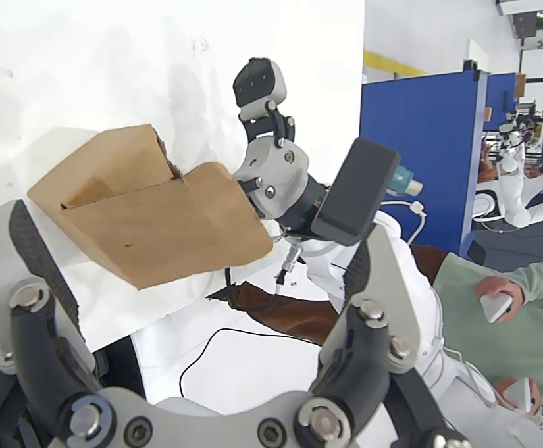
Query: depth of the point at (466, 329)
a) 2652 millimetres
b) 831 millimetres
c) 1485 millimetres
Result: b
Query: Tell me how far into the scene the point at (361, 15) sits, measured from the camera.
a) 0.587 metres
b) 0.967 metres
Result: a
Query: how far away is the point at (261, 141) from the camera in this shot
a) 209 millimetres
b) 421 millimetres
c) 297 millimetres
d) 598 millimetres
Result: c
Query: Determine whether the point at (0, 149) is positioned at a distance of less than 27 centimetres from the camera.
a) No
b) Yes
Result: b
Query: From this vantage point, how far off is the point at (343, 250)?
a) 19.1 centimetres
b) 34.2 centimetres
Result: b
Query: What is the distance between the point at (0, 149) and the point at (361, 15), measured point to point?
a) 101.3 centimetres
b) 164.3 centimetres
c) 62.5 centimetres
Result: c
